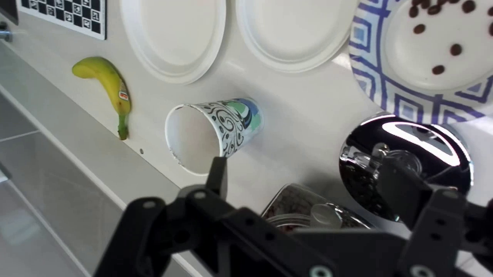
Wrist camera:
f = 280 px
The true width of the paper cup is 7.2 cm.
The length of the paper cup is about 12.0 cm.
In this photo, of the paper cup and the banana, the more distant one is the banana.
From the lens, the black-and-white patterned board is about 53.0 cm away.
